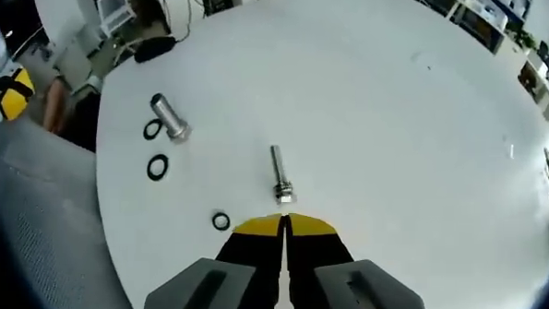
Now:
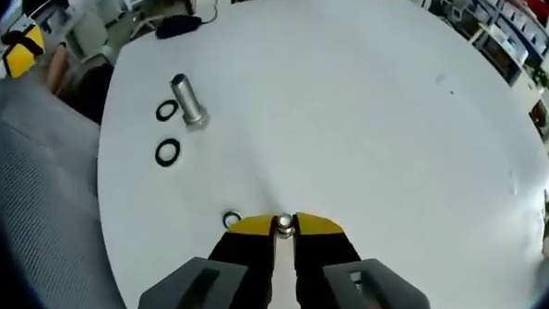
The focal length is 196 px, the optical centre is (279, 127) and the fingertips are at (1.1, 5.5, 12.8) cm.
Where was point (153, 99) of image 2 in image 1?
[139, 120]
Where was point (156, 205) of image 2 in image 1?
[153, 217]
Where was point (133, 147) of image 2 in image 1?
[127, 165]
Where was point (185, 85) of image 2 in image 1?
[163, 103]
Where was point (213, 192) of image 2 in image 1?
[201, 197]
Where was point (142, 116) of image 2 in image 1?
[131, 137]
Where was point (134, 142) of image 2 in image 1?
[127, 161]
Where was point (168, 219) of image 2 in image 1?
[165, 229]
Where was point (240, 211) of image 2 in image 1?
[228, 212]
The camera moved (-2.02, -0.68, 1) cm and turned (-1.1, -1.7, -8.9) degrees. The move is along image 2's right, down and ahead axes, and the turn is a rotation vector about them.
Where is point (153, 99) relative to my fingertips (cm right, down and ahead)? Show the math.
In image 1: (139, 120)
Lens distortion: too large to triangulate
Estimated depth ≈ 24.2 cm
Right of the camera ≈ -18.6 cm
Down from the camera ≈ -4.1 cm
From the fingertips = (right, down, depth) − fingertips = (-18.6, -4.1, 24.2) − (1.1, 5.5, 12.8) = (-19.7, -9.6, 11.4) cm
Would the fingertips close on that exact spot? no
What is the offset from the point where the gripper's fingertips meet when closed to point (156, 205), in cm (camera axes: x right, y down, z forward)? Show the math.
In image 1: (153, 217)
Lens distortion: too large to triangulate
Estimated depth ≈ 16.0 cm
Right of the camera ≈ -12.7 cm
Down from the camera ≈ 8.0 cm
From the fingertips = (right, down, depth) − fingertips = (-12.7, 8.0, 16.0) − (1.1, 5.5, 12.8) = (-13.8, 2.5, 3.2) cm
Would the fingertips close on that exact spot? no
